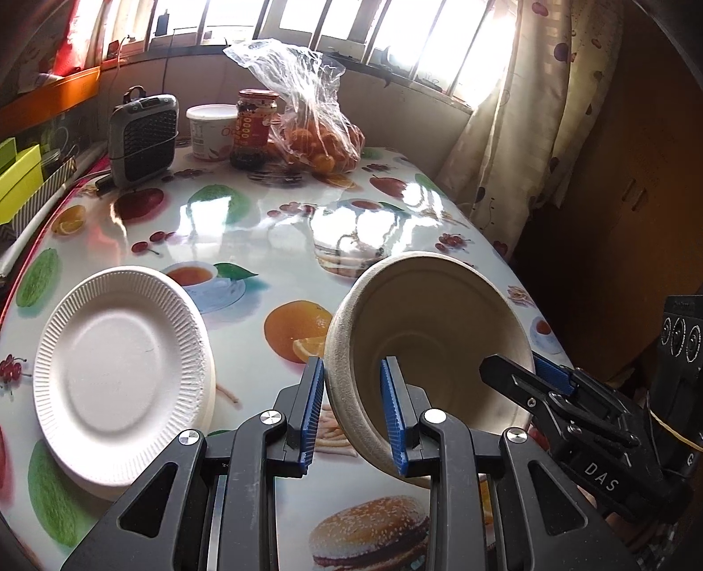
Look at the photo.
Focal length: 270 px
I want to know how far point 154,436 is from the camera. Give it in millimeters. Number only. -> 122
The desk at 271,246 and the beige bowl at 431,348: which of them is farther from the lens? -> desk
So how far away from us is point 165,136 in this picture? Give it in millimeters. Number only. -> 293
Please report the distance between the lens and point 200,454. Give it in millimeters. Number only. -> 58
